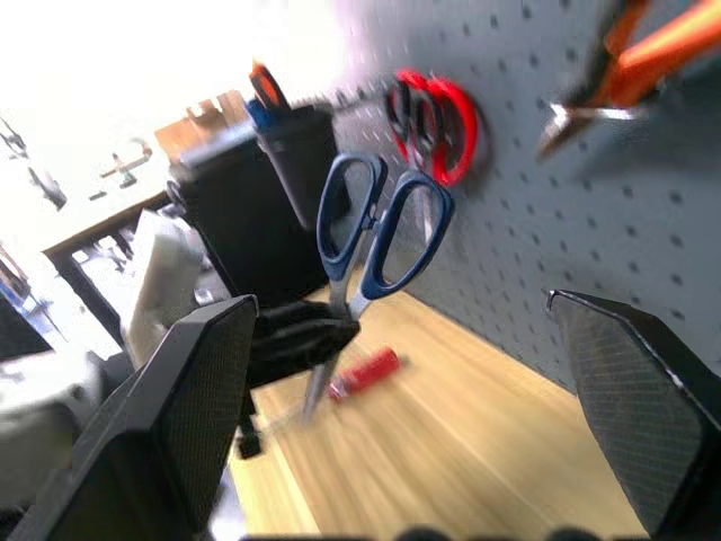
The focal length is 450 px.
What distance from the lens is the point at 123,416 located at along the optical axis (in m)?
0.065

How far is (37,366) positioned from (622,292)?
1.066 feet

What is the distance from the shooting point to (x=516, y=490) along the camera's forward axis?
12.66 inches

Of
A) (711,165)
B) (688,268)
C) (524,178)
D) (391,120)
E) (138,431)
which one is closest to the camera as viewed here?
(138,431)

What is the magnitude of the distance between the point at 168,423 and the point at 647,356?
0.076 m

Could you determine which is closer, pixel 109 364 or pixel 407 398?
pixel 109 364

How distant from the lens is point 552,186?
0.269 m

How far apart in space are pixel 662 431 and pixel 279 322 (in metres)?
0.200

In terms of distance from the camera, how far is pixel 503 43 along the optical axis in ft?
0.813

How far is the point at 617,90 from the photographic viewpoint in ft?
0.575

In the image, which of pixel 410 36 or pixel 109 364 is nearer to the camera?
pixel 109 364

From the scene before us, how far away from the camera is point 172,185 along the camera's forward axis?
86.8cm

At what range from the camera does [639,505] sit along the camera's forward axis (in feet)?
0.244

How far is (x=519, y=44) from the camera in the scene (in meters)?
0.238

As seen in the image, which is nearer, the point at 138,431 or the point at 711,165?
the point at 138,431

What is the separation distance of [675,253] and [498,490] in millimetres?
209

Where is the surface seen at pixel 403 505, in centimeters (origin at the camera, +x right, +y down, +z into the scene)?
(3.9, 18.2, 34.7)

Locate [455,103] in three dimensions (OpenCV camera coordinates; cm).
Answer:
(6.7, -11.3, 29.5)

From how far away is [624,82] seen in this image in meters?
0.172

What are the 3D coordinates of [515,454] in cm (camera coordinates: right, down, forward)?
(12.6, 14.2, 34.6)

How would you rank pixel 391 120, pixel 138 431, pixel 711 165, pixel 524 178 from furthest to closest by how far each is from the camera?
1. pixel 391 120
2. pixel 524 178
3. pixel 711 165
4. pixel 138 431

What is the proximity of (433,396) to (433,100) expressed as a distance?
27.1 centimetres

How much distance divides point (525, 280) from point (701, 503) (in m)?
0.296
